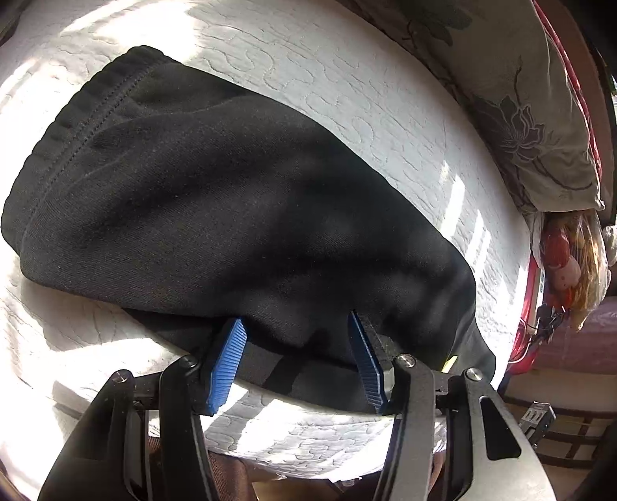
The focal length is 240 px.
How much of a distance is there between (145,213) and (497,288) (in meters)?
0.446

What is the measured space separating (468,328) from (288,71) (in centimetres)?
31.7

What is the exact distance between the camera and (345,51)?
17.1 cm

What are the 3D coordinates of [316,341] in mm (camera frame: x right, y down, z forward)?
(5, 53, 134)

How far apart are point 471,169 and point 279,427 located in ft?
1.181

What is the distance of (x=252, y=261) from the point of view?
109 millimetres

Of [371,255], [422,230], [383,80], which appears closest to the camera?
[371,255]

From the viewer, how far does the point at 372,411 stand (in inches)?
6.69

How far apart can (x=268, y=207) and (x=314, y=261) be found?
0.038 m

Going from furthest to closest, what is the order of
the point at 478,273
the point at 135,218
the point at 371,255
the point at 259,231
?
the point at 478,273
the point at 371,255
the point at 259,231
the point at 135,218

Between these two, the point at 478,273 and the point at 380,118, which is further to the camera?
the point at 478,273

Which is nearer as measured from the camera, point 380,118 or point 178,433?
point 178,433

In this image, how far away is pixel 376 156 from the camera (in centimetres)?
17.0

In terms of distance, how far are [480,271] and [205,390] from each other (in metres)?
0.331

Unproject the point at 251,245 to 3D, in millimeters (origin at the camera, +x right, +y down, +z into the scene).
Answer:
(-25, -2, 106)

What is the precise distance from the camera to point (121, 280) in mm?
75

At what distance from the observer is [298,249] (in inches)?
4.71

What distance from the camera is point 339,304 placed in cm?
13.8

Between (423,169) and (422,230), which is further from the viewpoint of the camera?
(423,169)

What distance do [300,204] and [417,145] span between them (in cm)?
15.7

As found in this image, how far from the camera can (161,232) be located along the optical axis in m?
0.084

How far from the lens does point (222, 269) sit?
0.101 m

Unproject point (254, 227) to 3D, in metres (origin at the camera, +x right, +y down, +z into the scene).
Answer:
(-0.024, -0.010, 0.106)
